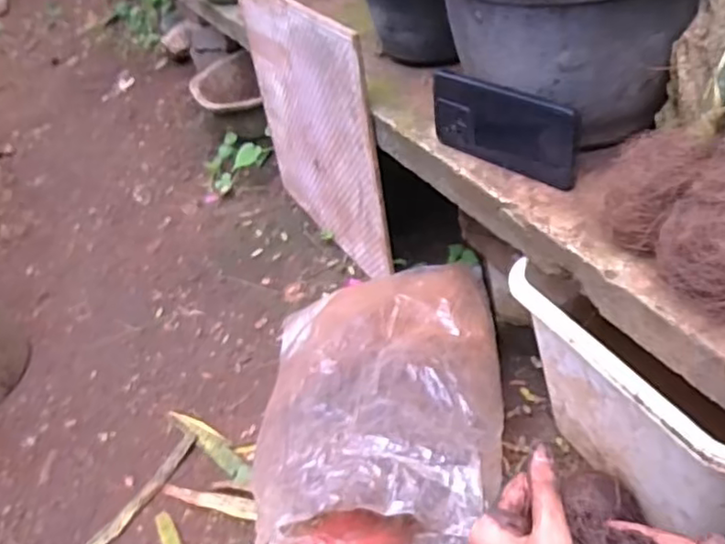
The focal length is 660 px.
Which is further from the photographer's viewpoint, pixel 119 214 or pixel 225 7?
pixel 119 214

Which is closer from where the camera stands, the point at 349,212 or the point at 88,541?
the point at 88,541

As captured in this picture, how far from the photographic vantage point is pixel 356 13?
3.495 ft

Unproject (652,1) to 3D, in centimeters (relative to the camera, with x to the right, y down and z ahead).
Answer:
(23.4, -21.9, 51.6)

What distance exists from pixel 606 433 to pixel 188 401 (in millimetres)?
566

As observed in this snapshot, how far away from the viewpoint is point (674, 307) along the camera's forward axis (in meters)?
0.483

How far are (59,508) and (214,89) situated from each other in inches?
36.71

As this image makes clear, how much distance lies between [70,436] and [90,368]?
0.429ft

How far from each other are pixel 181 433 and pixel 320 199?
422 millimetres

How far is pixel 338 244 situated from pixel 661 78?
0.609m

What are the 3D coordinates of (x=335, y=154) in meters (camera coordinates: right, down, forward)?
(-0.038, -0.169, 0.945)

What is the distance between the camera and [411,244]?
41.82 inches

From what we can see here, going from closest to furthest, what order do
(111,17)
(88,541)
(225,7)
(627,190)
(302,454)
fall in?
1. (627,190)
2. (302,454)
3. (88,541)
4. (225,7)
5. (111,17)

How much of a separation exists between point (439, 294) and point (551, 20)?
0.362 m

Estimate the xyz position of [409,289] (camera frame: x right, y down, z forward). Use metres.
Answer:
(0.058, 0.022, 0.813)

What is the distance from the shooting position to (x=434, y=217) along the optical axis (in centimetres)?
104.4

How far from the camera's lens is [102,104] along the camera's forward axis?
1732mm

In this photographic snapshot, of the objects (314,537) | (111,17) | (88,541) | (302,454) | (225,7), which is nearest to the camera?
(302,454)

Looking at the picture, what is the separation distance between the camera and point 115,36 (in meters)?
2.035

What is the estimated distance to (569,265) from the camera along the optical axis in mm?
565

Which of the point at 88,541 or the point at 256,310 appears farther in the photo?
the point at 256,310

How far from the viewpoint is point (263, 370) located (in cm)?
94.9

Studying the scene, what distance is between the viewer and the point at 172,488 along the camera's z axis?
834mm
